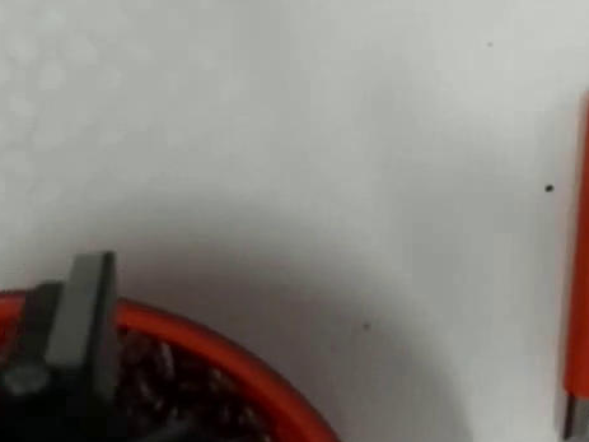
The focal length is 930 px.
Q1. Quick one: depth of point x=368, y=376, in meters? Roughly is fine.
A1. The depth is 0.29 m.

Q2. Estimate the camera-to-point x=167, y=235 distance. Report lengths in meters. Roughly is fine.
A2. Roughly 0.27 m.

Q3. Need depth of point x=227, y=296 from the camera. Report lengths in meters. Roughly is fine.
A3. Roughly 0.28 m.

